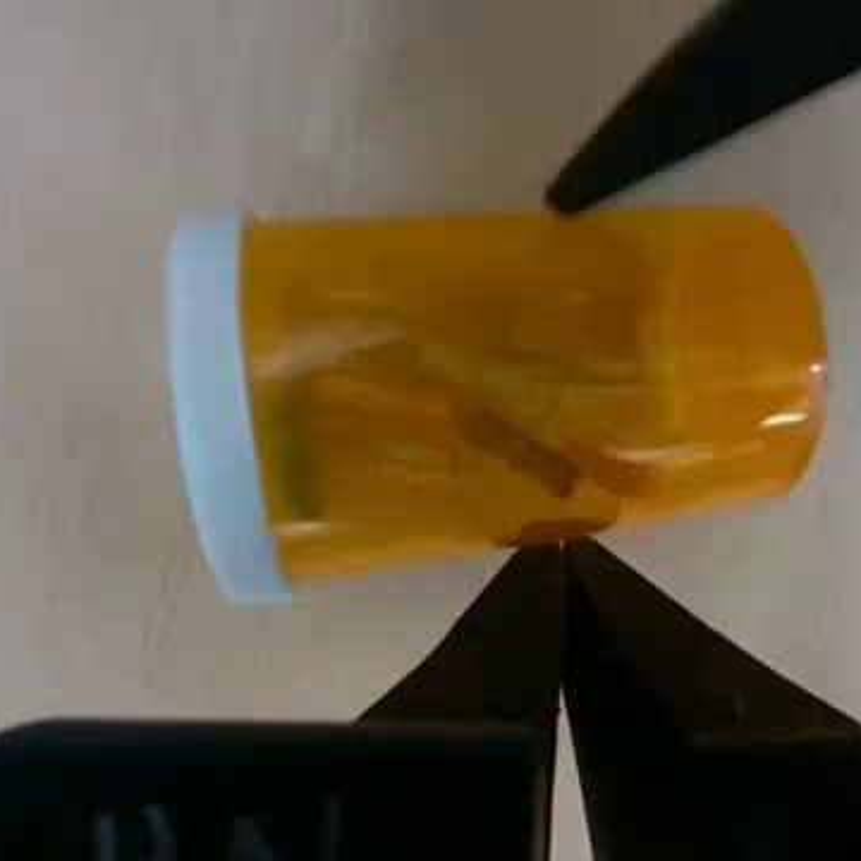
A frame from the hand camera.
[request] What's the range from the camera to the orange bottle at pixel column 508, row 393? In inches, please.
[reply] 3.5 inches
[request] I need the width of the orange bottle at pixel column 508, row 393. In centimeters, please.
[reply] 4.1 centimeters
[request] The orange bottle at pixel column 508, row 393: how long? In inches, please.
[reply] 3.0 inches
